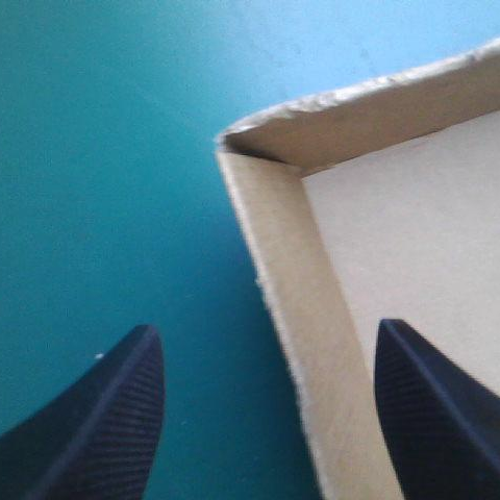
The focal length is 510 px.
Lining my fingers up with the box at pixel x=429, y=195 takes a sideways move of 0.080 metres right.
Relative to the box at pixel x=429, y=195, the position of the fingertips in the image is lower.
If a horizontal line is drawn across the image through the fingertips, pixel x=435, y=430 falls below it.
